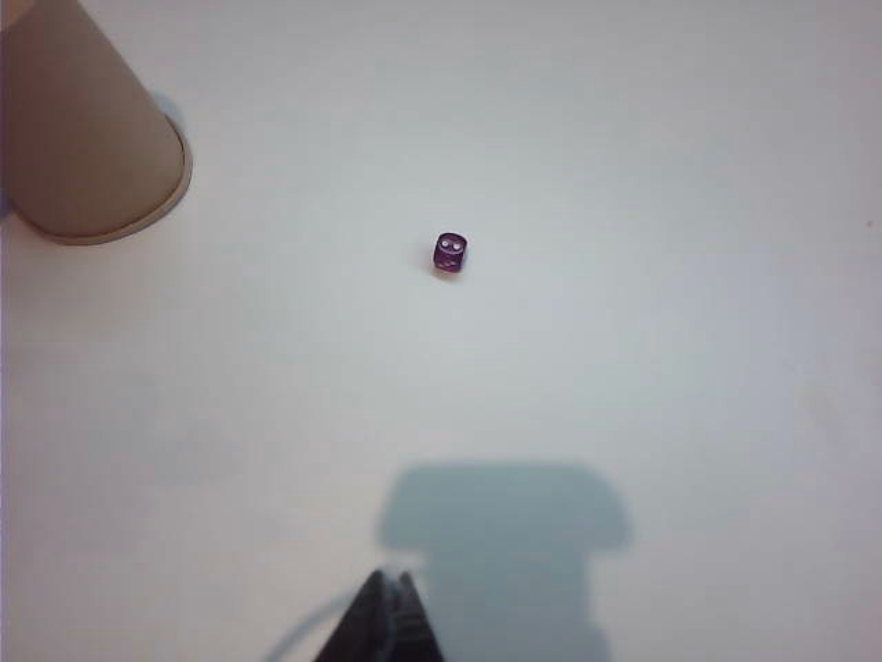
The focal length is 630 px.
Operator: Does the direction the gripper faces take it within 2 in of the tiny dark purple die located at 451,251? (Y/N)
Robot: Y
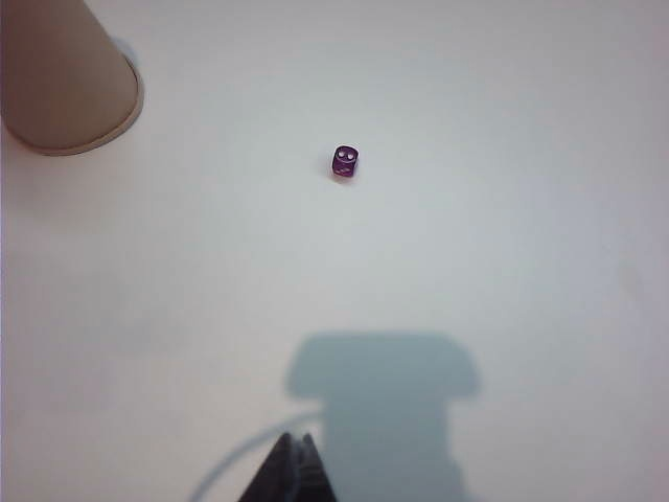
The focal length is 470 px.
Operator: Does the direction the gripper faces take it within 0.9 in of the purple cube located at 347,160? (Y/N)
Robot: Y
